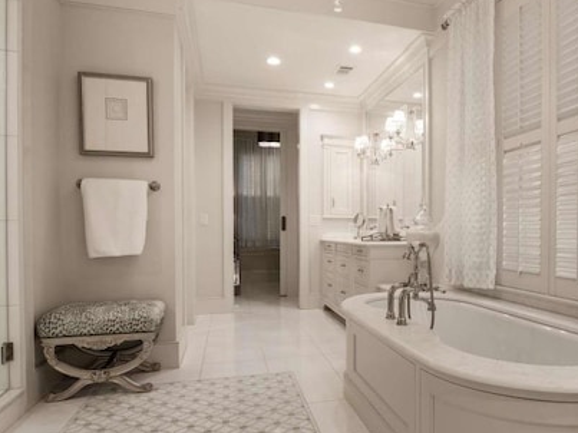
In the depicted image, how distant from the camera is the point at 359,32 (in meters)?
3.60

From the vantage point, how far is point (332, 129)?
17.7 feet

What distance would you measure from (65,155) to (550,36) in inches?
121

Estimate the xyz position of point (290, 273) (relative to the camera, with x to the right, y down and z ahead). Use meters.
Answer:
(0.06, 0.86, 6.39)

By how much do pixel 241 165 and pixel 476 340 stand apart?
612cm

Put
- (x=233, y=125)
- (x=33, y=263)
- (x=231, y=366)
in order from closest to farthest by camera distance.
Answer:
(x=33, y=263) → (x=231, y=366) → (x=233, y=125)

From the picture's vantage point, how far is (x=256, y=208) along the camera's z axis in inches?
310

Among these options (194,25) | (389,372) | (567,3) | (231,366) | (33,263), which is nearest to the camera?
(389,372)

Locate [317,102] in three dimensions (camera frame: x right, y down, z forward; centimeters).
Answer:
(39, -142, 535)

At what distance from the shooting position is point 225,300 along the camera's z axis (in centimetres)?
516

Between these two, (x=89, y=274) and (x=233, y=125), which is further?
(x=233, y=125)

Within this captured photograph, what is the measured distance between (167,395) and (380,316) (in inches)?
55.4

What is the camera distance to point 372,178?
5.08m

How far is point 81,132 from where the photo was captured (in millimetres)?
3082

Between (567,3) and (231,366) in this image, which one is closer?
(567,3)

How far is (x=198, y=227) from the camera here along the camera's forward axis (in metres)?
5.22

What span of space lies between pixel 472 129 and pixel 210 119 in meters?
3.40

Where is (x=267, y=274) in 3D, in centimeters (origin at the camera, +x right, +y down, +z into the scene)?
(-35, 109, 798)

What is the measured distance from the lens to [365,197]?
17.2 feet

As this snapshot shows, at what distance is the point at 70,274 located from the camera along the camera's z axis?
3040 millimetres

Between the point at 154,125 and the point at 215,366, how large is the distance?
5.76ft

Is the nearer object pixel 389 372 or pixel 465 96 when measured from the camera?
pixel 389 372

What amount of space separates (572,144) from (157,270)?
8.99ft
